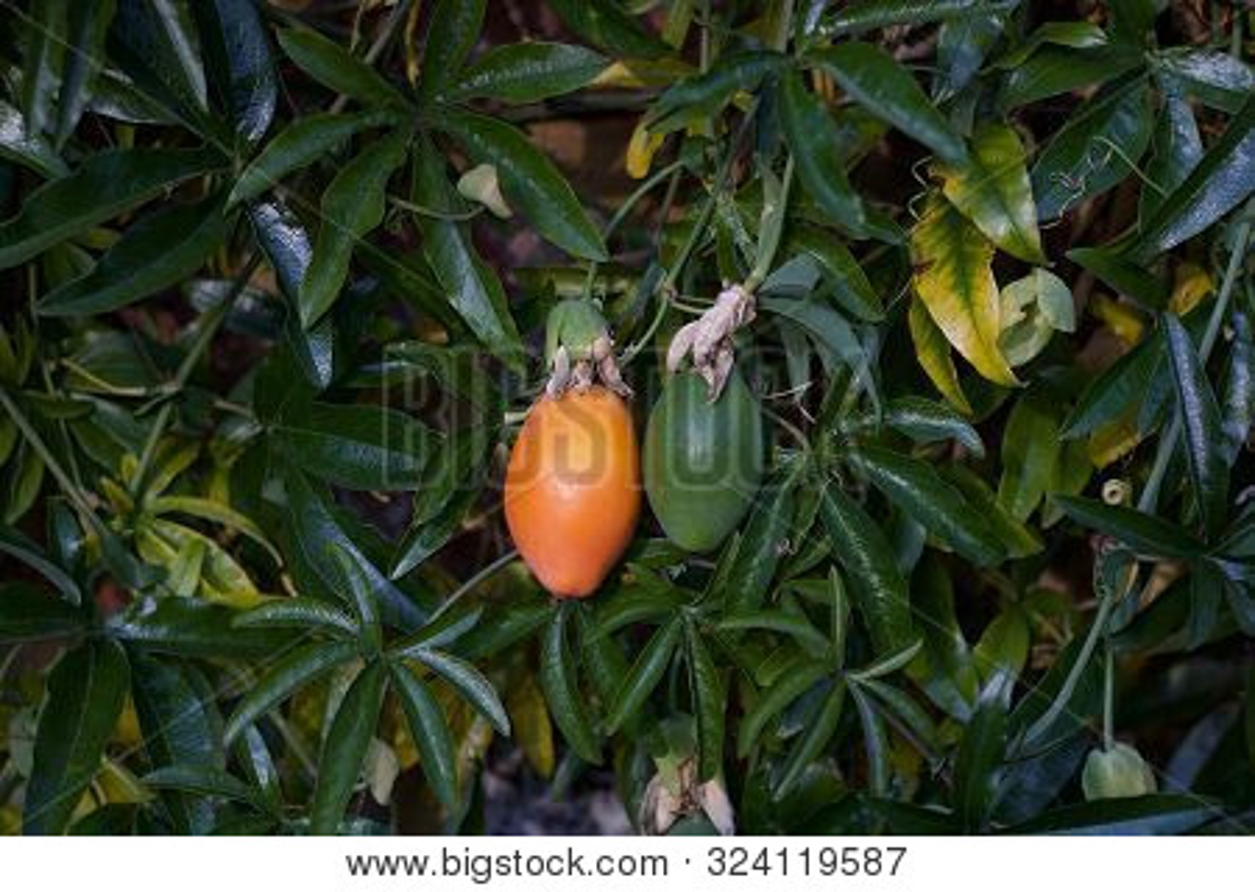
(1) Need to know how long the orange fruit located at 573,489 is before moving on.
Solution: 2.3 inches.
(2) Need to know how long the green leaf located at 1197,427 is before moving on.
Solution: 2.5 inches.
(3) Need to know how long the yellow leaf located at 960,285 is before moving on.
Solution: 2.2 inches.
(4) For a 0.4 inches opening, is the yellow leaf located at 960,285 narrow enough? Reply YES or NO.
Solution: NO.
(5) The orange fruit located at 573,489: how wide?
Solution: 1.5 inches.
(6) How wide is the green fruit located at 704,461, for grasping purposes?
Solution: 1.3 inches.
